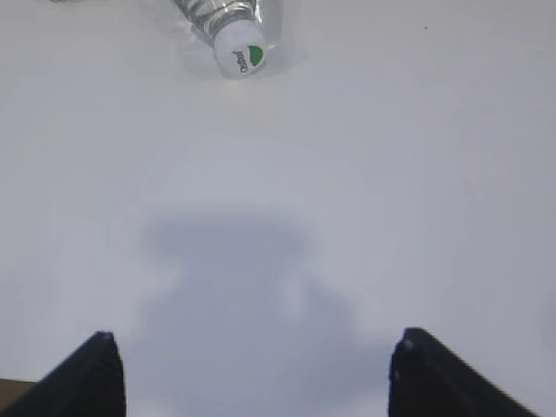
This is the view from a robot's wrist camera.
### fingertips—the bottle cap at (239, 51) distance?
0.265 meters

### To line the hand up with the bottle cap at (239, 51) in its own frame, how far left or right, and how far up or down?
0.003 meters to the left, then 0.030 meters up

